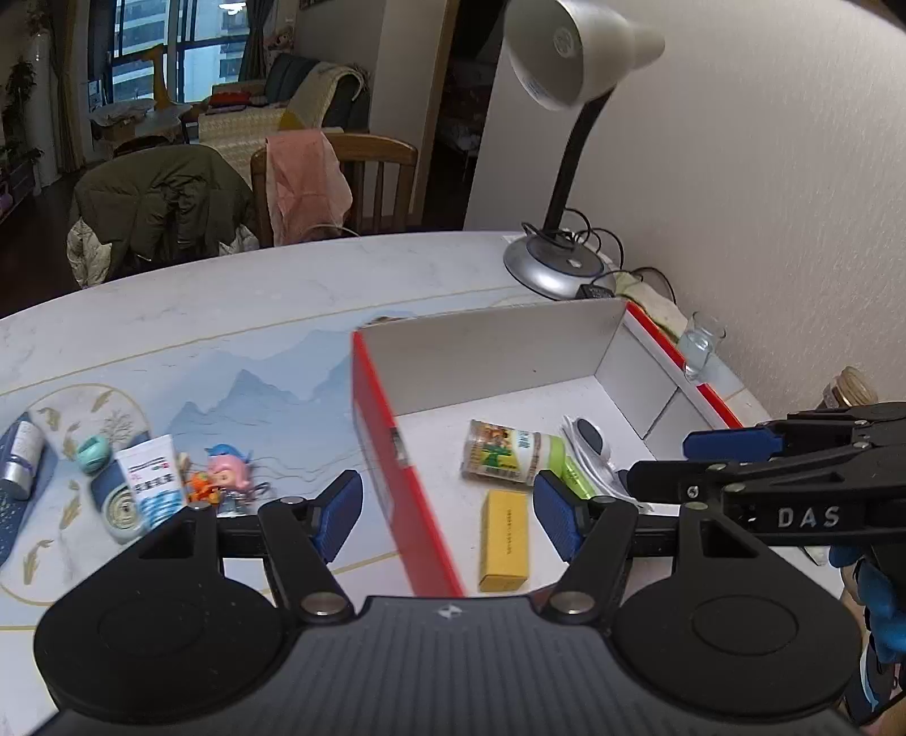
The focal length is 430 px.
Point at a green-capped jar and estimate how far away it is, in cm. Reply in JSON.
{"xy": [513, 451], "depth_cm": 32.6}
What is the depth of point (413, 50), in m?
1.55
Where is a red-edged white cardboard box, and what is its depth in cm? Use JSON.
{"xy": [378, 396], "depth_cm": 26.2}
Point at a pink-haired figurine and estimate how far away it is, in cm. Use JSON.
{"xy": [226, 476], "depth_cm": 28.2}
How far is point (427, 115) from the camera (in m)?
1.84
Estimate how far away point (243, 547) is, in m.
0.09
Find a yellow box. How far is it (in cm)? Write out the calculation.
Pixel: (504, 541)
Edges: (479, 540), (529, 540)
Size in pixels = 529 - 479 = 50 px
Real size ≈ 3.5 cm
Distance from the camera = focal length × real size / size in pixels = 430 × 3.5 / 50 = 30.1 cm
